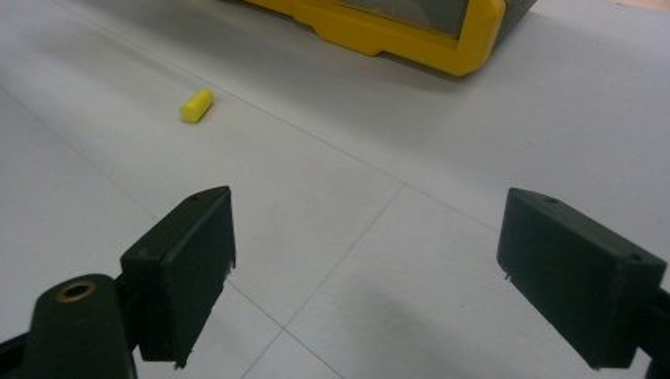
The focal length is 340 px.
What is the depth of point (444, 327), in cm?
13.4
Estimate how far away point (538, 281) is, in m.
0.08
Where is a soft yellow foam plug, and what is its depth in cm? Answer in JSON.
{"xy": [193, 108], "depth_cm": 20.9}
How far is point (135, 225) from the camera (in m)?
0.17
